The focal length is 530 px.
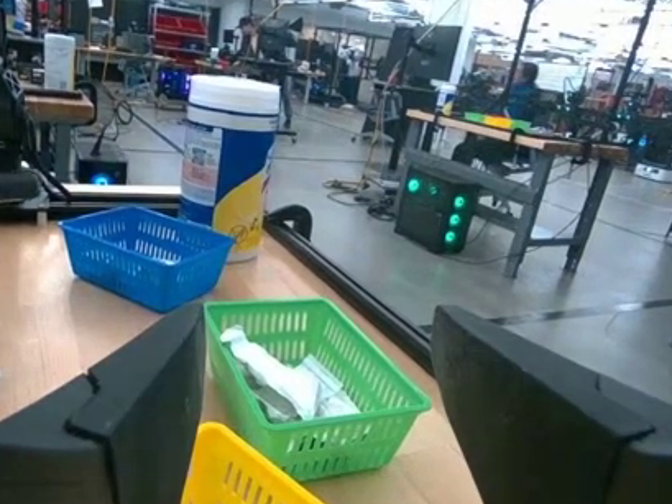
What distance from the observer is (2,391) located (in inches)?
14.01

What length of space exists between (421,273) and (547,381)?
2.769 m

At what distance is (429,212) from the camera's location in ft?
10.500

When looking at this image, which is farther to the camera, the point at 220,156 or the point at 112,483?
the point at 220,156

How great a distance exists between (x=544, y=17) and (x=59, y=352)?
4142 millimetres

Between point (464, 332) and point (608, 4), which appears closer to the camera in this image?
point (464, 332)

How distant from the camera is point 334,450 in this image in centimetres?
34.6

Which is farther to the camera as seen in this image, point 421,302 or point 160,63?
point 160,63

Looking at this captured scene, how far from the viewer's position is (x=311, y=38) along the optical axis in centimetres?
427.4

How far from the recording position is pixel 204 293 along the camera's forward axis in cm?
56.1

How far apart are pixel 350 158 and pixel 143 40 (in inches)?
72.28

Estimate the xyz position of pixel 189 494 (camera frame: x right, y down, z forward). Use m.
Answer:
(-0.078, 0.129, 0.275)

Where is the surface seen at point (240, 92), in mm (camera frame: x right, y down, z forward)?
(-108, -179, 589)

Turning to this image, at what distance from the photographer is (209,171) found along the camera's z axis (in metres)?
0.618

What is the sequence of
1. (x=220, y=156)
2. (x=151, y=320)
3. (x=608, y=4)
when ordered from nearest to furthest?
(x=151, y=320) < (x=220, y=156) < (x=608, y=4)

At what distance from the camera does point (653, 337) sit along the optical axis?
8.664ft

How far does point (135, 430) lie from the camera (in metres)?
0.066

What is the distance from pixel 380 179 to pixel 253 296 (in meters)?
3.566

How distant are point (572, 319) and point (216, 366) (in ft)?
8.370

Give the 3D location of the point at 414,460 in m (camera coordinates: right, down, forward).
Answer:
(0.056, 0.152, 0.401)

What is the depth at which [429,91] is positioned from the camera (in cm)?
301.5

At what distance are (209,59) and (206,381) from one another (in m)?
4.024

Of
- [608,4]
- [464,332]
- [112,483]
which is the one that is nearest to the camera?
[112,483]
